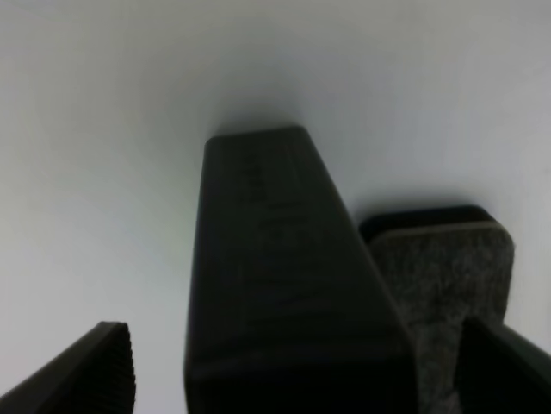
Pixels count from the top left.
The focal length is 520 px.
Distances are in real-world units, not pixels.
Query: Measure the straight-line distance from point (437,24) to point (239,130).
Result: 0.070 metres
Query: depth of point (77,261) relative to point (120,392), how much more
Result: 0.071 metres
Query: How far from the camera would you say point (276,349) is?
Result: 0.074 metres
Query: What's the depth to point (239,130)?
Result: 0.171 metres
Query: Point (120,392) is how far from point (301,141)?
Result: 0.084 metres
Query: distance from camera to point (437,24)?
Result: 0.164 metres
Query: Say the depth of point (502,253).
Result: 0.175 metres
